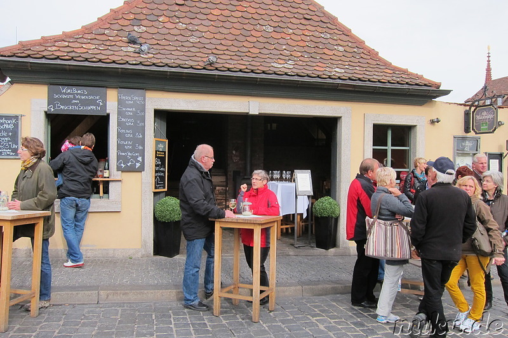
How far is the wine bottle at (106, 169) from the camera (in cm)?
745.7
